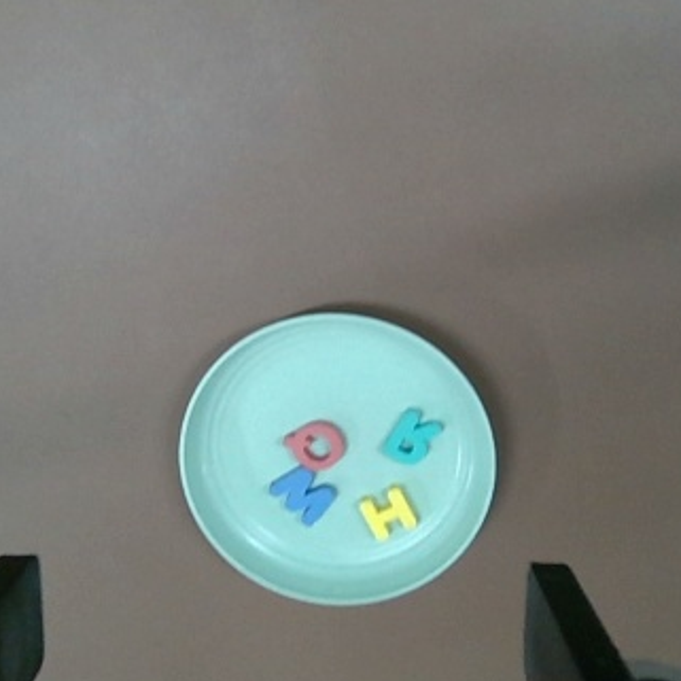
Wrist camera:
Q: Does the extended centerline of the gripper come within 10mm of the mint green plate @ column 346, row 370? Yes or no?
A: No
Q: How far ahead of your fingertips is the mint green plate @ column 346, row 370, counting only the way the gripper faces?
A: About 36.1cm
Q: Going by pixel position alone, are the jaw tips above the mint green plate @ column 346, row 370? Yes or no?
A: No
